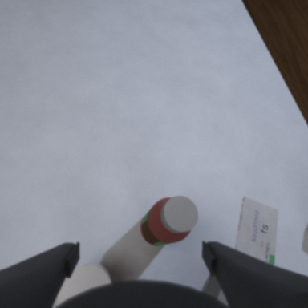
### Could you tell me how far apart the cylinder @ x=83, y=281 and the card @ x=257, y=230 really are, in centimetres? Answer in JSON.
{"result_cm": 23.2}

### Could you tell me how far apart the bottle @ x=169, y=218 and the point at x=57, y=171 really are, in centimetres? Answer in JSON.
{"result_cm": 17.8}

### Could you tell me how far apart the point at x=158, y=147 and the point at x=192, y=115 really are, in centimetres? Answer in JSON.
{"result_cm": 8.8}

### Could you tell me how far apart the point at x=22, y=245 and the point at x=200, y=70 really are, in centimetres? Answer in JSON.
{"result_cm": 39.8}

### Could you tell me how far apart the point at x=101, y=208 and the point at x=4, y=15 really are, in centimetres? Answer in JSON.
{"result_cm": 40.7}

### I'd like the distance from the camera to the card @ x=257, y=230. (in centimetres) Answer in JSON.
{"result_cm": 29.6}

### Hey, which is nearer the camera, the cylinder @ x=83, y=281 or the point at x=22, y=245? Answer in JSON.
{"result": "cylinder @ x=83, y=281"}

